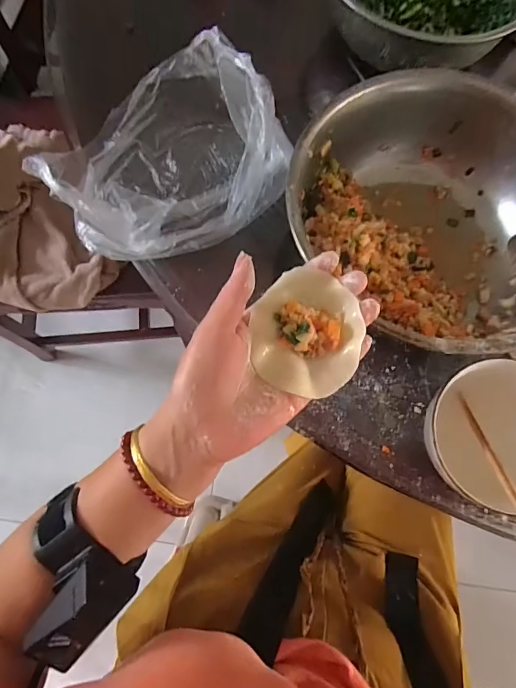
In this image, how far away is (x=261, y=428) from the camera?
255 mm

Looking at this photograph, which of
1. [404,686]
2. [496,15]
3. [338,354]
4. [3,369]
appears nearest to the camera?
[338,354]

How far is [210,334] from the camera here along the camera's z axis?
247 mm

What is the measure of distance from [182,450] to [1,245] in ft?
2.03

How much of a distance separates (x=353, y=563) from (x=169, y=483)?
266 mm

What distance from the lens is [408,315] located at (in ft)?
1.06

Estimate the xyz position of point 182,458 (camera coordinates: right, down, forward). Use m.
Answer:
(-0.045, 0.069, 0.250)

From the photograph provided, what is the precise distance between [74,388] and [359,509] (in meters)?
0.90

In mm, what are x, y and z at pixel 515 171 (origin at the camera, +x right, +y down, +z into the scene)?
(237, -159, 381)

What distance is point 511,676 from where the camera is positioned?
0.96 metres

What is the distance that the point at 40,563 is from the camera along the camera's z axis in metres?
0.26

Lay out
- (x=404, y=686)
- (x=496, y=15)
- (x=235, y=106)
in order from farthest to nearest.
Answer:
(x=496, y=15) → (x=235, y=106) → (x=404, y=686)

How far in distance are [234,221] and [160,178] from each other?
9.4cm

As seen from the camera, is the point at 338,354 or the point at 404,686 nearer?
the point at 338,354

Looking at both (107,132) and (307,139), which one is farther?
(107,132)

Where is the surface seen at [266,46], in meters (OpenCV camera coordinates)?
(0.013, -0.447, 0.624)

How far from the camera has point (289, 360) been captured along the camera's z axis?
269mm

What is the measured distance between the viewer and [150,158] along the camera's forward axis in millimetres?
412

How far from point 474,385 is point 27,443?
1.13 m

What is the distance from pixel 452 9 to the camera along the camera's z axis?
1.449 feet

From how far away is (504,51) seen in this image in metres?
0.48

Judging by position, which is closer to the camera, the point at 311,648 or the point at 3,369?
the point at 311,648

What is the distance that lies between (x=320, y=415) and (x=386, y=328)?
0.338 feet
